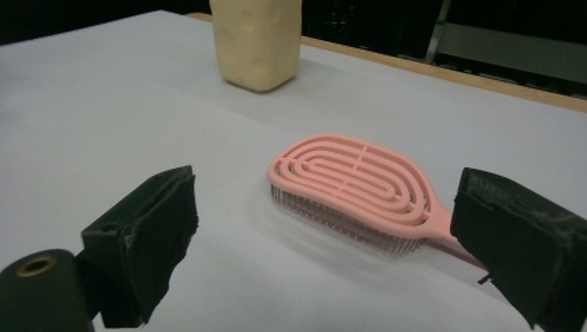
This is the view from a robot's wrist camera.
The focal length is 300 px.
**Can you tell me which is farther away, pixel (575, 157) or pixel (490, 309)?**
pixel (575, 157)

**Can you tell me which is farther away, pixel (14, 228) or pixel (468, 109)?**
pixel (468, 109)

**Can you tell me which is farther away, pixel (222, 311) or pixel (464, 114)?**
pixel (464, 114)

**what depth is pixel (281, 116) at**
That's 12.6 in.

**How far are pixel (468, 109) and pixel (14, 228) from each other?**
16.8 in

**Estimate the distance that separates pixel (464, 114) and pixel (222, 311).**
Looks like 12.5 in.

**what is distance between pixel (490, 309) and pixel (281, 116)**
Around 9.3 in, point to point.

